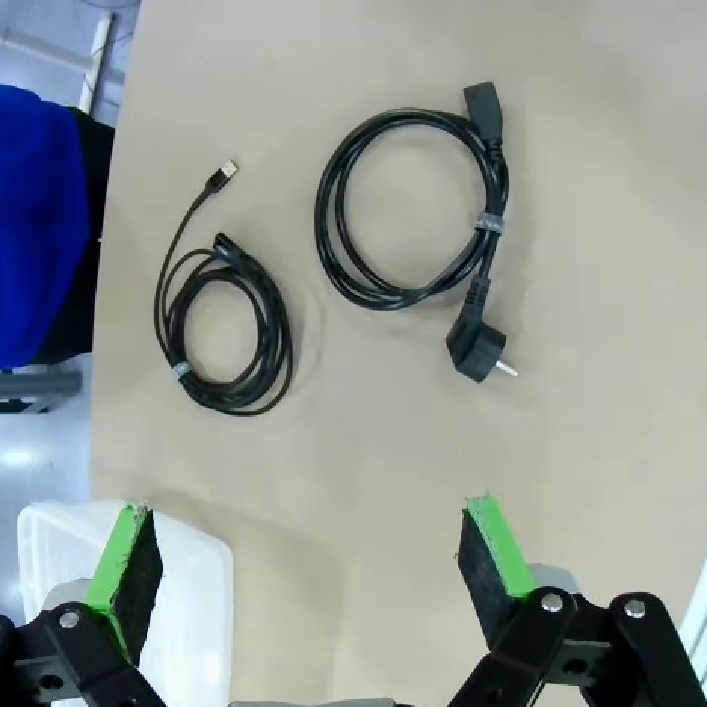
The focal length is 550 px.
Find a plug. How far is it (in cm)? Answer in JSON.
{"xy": [475, 346], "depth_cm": 34.2}
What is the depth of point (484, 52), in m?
0.351
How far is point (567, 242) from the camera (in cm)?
34.1
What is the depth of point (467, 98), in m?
0.340
